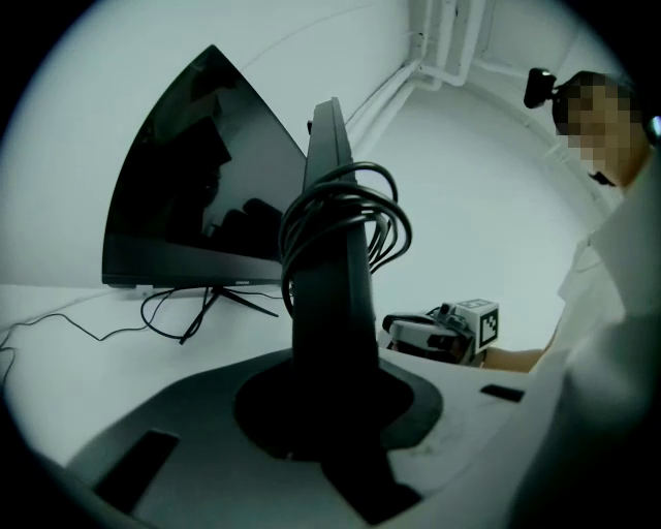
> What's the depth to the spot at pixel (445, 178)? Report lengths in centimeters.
Depth: 89 centimeters.
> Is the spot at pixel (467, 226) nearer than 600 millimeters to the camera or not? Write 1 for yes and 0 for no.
0
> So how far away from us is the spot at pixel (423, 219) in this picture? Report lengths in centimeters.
Depth: 92 centimeters.
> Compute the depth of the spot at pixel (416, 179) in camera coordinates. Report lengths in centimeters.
It's roughly 94 centimeters from the lens.
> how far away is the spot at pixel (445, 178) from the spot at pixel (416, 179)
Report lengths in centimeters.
Estimated: 22 centimeters.
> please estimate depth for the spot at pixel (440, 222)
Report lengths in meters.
Roughly 0.89 meters from the viewpoint.
